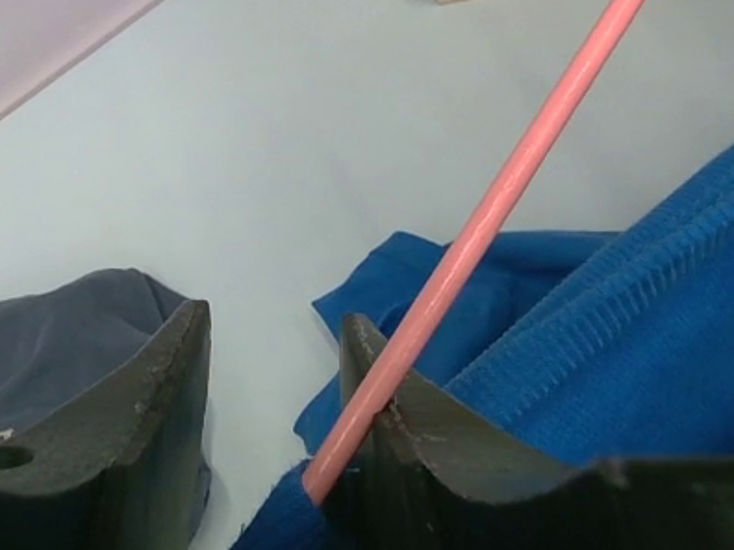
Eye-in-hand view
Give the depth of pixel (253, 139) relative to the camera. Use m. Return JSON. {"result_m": 0.487}
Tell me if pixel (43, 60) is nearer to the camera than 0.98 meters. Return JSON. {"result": true}
